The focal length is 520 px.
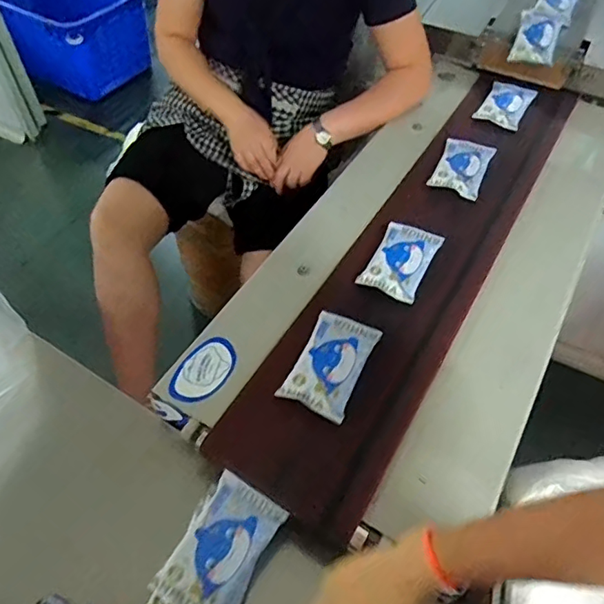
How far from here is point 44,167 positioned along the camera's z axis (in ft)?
7.07

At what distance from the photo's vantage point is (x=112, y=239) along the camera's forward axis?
104.4cm

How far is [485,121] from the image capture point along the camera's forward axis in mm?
1037

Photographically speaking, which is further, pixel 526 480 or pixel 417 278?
pixel 526 480

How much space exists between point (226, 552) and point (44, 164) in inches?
80.86

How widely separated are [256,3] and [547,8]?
662 millimetres

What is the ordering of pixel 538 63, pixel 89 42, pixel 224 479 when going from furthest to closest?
1. pixel 89 42
2. pixel 538 63
3. pixel 224 479

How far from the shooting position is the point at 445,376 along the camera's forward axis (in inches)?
26.79

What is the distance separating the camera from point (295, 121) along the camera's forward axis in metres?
1.13

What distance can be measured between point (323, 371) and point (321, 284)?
6.58 inches

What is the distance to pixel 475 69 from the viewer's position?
1.15 meters

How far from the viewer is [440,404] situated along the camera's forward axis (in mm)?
658

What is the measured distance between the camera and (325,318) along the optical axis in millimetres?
717

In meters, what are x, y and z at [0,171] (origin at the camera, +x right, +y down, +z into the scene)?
(-1.196, -0.518, 2.078)

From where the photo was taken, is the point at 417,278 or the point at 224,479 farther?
the point at 417,278

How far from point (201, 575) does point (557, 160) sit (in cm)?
116.2

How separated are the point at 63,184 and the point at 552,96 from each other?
6.135 ft

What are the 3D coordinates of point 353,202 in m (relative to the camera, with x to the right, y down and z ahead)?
(0.085, -0.166, 0.872)

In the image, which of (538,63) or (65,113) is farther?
(65,113)

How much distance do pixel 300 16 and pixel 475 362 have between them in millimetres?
727

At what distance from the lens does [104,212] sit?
1.03 m

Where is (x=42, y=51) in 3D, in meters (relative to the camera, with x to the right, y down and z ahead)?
(-1.037, -1.002, 2.094)

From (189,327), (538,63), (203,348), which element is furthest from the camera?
(189,327)
